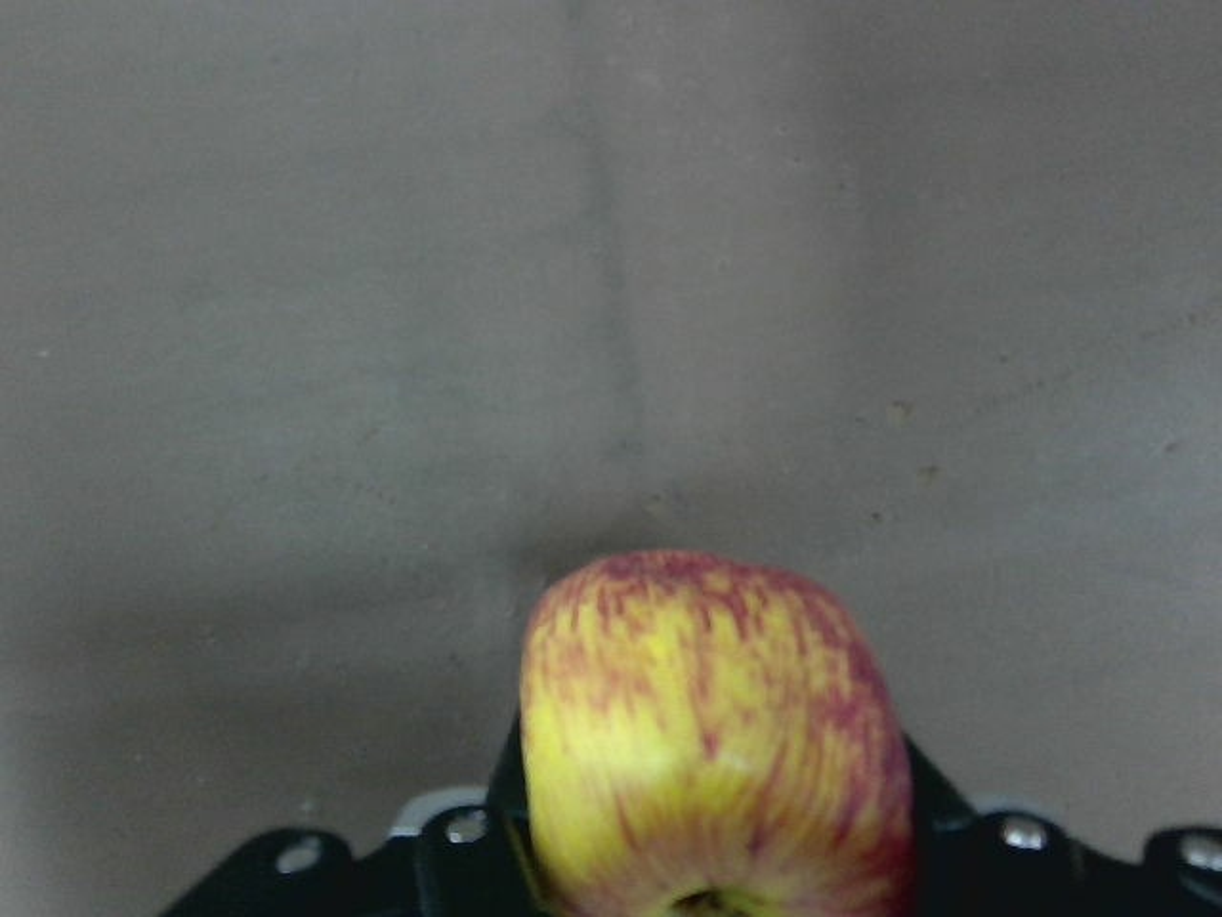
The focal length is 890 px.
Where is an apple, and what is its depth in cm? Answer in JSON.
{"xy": [715, 755], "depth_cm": 10.7}
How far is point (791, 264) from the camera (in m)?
0.164
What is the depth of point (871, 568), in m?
0.175
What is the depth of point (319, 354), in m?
0.161
